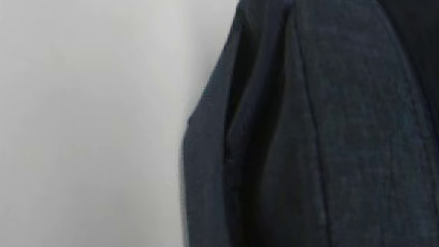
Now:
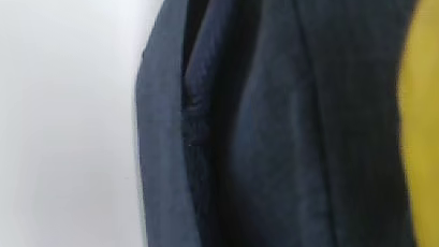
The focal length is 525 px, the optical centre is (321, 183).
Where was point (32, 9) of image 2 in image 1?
[103, 68]
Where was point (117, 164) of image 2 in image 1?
[166, 197]
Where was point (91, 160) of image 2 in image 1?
[145, 193]
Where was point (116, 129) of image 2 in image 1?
[167, 167]
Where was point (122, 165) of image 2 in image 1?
[171, 198]
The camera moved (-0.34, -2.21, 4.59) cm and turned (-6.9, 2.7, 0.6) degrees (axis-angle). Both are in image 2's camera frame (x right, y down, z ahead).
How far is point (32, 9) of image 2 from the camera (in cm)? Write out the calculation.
Same point in image 1: (103, 68)
Lens distortion: small
With the camera's turn undone = (103, 68) rotated by (6.9, -2.7, -0.6) degrees = (63, -1)
Disparity in x = 63 − 32 = 31 px
Pixels from centre = 63 − 321 = -258 px
Depth = (focal length × move right − pixels from centre × move ahead) ÷ disparity = (525 × (-0.34) − (-258) × 4.59) ÷ 31 = (-178.5 − (-1184.22)) ÷ 31 = 1005.72 ÷ 31 = 32.4 cm
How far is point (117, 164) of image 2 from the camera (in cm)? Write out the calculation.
Same point in image 1: (166, 197)
Lens distortion: small
With the camera's turn undone = (166, 197) rotated by (6.9, -2.7, -0.6) degrees = (138, 135)
Disparity in y = 135 − 164 = -29 px
Pixels from centre = 135 − 183 = -48 px
Depth = (focal length × move down − pixels from centre × move ahead) ÷ disparity = (525 × (-2.21) − (-48) × 4.59) ÷ (-29) = (-1160.25 − (-220.32)) ÷ (-29) = -939.93 ÷ (-29) = 32.4 cm
